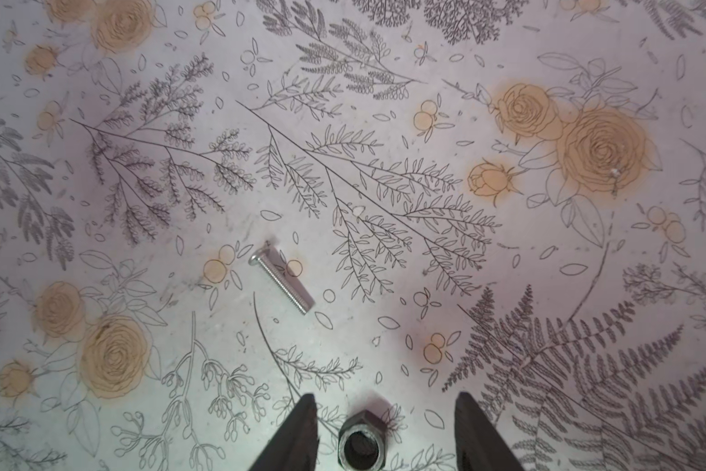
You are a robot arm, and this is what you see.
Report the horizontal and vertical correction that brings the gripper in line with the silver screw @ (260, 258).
left: 6 cm / up: 1 cm

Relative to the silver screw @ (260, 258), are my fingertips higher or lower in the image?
lower

